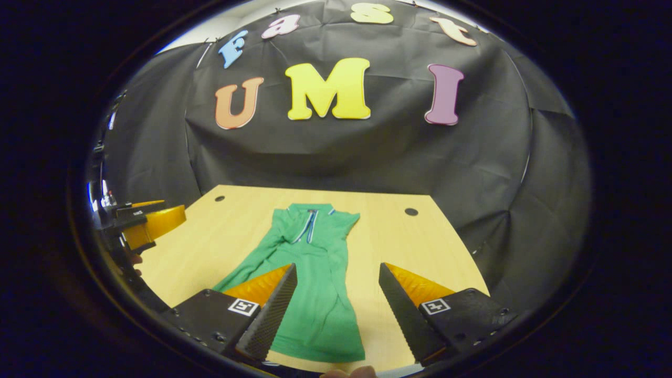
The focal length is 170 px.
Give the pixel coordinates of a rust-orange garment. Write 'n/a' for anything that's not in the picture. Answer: n/a
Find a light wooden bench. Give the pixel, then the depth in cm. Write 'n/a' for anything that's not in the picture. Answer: (x=399, y=241), 45.6 cm
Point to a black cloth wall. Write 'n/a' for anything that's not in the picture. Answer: (x=367, y=152)
